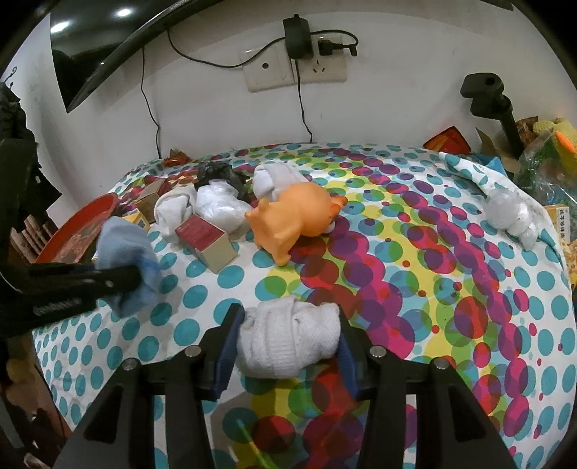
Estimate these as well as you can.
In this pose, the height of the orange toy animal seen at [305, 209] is 47 mm.
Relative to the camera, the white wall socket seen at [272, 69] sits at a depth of 277 mm.
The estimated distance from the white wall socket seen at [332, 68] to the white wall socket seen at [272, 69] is 98 mm.
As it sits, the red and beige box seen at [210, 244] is 29 mm tall.
